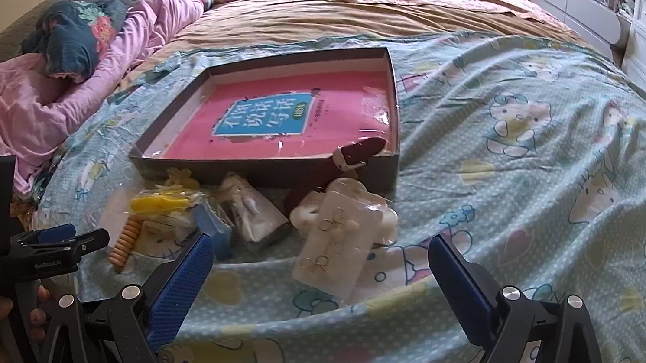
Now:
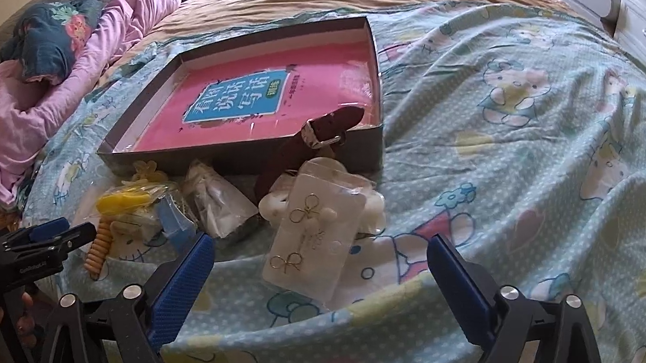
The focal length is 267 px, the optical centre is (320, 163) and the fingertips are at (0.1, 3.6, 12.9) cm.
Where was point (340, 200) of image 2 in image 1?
[362, 214]
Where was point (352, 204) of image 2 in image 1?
[371, 218]
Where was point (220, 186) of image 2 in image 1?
[254, 197]
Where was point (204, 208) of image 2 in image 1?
[240, 215]
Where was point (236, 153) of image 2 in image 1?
[270, 169]
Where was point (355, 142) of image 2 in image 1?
[375, 166]
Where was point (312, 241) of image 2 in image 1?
[337, 247]
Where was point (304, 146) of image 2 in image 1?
[335, 168]
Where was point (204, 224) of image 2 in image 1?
[239, 229]
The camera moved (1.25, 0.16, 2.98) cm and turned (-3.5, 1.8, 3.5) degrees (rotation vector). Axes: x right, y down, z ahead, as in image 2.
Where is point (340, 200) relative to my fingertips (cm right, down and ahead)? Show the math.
Match in image 1: (362, 214)
Lens distortion: small
Without the rotation = (362, 214) rotated by (3.5, -1.8, -3.5) degrees = (356, 195)
Parallax in x = 356 - 340 = 16 px
Pixels from centre = 356 - 320 = 36 px
Depth = (focal length * move right - pixels from centre * move ahead) / parallax = (267 * 1.25 - 36 * 2.98) / 16 = (333.75 - 107.28) / 16 = 226.47 / 16 = 14.2 cm
Right of the camera = (x - centre x) * depth / focal length = (340 - 320) * 14.2 / 267 = 1.1 cm
Down from the camera = (y - centre y) * depth / focal length = (200 - 163) * 14.2 / 267 = 2.0 cm
Offset = (right, down, depth) - fingertips = (1.1, 2.0, 14.2) - (0.1, 3.6, 12.9) = (1.0, -1.6, 1.3) cm
Between the fingers? no
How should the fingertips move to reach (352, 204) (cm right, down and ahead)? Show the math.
Match in image 1: (371, 218)
Lens distortion: too large to triangulate
Depth by eye: about 13.8 cm
Right of the camera = (x - centre x) * depth / focal length = (352 - 320) * 13.8 / 267 = 1.7 cm
Down from the camera = (y - centre y) * depth / focal length = (204 - 163) * 13.8 / 267 = 2.1 cm
Offset = (right, down, depth) - fingertips = (1.7, 2.1, 13.8) - (0.1, 3.6, 12.9) = (1.6, -1.5, 0.9) cm
Between the fingers? maybe
